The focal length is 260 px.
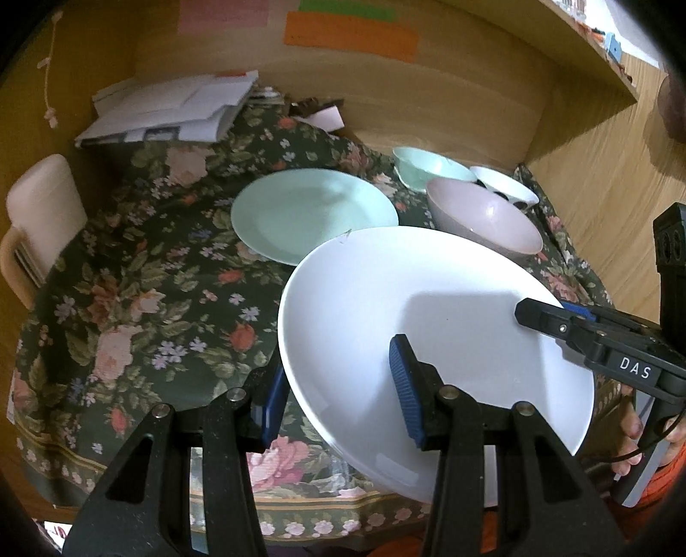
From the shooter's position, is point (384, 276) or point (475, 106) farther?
point (475, 106)

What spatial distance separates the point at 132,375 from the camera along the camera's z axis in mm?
136

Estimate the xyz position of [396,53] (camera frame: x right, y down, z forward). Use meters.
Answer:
(0.085, -0.354, 0.300)

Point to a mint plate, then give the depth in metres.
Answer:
[313,214], 0.299 metres

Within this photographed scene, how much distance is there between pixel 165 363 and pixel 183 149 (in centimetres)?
23.1

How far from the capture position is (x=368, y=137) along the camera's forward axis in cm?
41.5

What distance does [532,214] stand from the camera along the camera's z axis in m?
0.44

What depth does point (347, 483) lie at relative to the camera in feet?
0.42

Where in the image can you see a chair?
(43, 214)

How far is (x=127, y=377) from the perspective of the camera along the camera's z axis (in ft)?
0.44

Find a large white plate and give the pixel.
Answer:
(429, 309)

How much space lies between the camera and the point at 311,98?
0.32 m

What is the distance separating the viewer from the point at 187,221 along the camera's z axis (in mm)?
259

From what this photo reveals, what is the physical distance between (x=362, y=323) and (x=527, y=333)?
119mm

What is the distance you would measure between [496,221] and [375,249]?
247mm

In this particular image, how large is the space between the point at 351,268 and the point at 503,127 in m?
0.50

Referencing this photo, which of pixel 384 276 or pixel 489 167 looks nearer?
pixel 384 276

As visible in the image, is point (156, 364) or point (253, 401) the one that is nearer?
point (253, 401)

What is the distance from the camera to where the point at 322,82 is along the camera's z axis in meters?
0.33

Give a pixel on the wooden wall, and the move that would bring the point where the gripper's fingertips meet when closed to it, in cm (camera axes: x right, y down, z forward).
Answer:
[429,99], offset (15.1, -34.4, 23.5)

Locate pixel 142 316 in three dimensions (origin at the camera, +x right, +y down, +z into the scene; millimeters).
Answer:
(-167, 34, 171)
